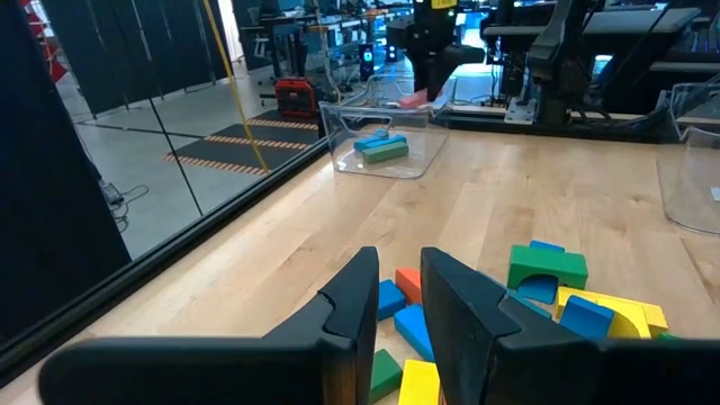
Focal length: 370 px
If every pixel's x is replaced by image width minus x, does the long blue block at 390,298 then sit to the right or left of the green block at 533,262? Right.
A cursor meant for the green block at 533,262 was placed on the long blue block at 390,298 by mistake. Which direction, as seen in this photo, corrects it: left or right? Right.
